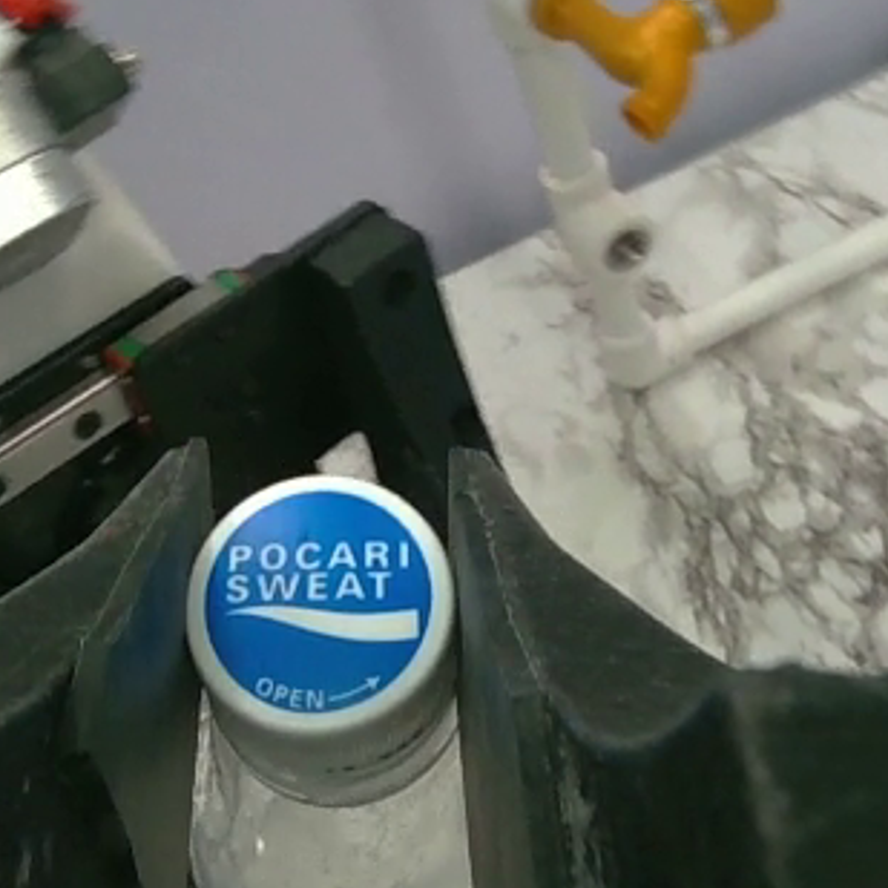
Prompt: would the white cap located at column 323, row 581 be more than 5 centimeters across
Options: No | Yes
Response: No

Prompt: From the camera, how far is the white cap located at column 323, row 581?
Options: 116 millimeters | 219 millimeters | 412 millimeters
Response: 116 millimeters

